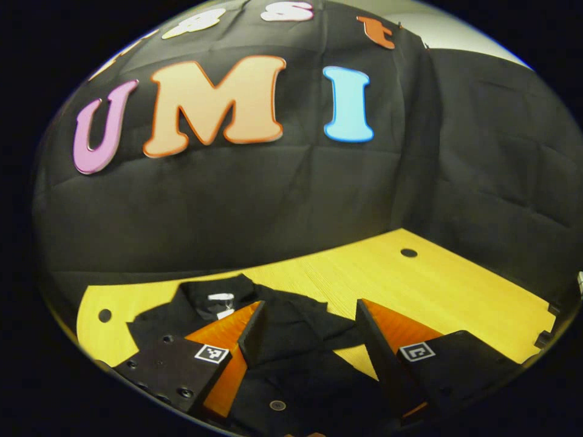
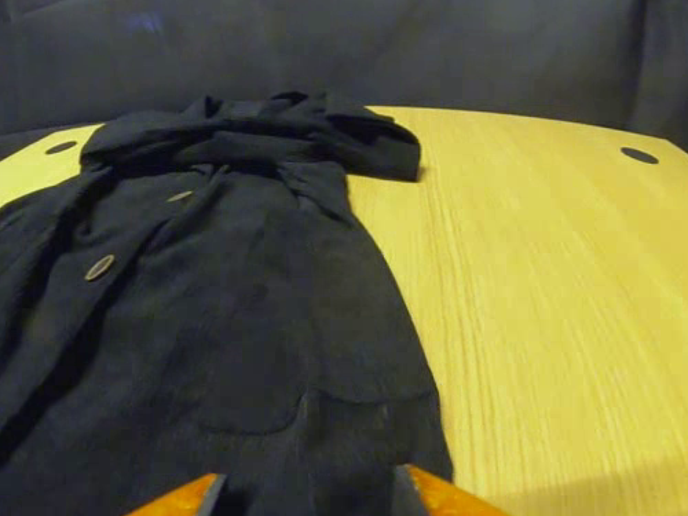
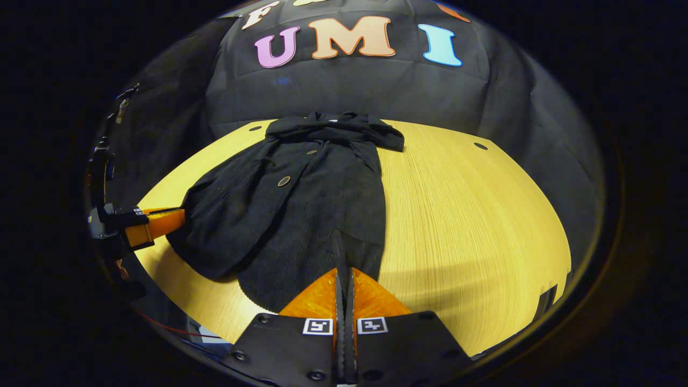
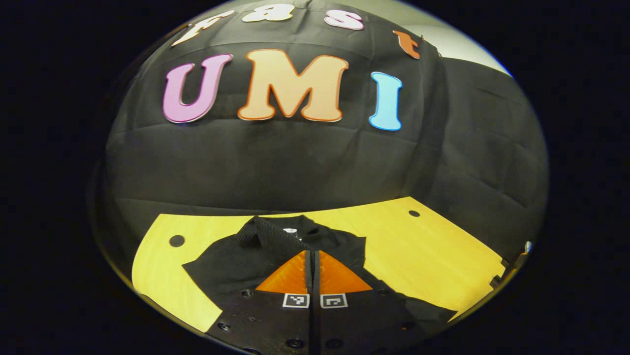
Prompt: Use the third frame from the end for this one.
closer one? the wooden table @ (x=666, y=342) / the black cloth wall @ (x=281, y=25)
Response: wooden table

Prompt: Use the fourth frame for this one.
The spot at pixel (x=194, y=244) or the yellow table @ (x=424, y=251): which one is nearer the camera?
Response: spot at pixel (x=194, y=244)

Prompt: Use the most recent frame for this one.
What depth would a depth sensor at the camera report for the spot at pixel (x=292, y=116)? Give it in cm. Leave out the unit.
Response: 44.2

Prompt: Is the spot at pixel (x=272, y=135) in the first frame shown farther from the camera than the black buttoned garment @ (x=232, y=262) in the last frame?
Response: yep

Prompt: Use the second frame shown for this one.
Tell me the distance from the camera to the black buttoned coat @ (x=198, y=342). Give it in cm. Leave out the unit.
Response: 19.8

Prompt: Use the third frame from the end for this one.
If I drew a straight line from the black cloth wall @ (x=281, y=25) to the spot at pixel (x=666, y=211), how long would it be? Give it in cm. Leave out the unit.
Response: 65.2

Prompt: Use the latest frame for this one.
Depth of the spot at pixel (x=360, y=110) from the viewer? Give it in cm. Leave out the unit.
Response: 48.5

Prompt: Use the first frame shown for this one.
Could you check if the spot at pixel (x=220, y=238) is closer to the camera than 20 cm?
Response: nope

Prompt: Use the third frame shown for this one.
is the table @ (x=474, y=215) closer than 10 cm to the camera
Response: nope

